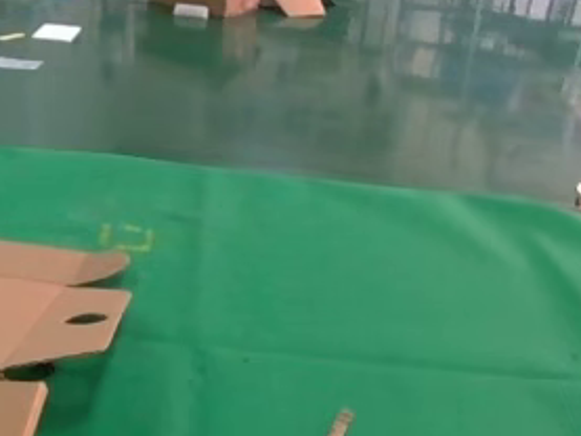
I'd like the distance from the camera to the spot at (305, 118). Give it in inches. I'd say 122.7 inches.
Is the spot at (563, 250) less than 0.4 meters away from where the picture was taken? no
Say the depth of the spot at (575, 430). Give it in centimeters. Around 49.6 centimeters.
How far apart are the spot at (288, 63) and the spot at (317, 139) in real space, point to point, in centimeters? Best guess: 78.9 centimeters.
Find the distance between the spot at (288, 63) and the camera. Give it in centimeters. I'd say 364.7 centimeters.
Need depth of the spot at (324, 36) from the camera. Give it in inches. Its depth is about 159.6 inches.
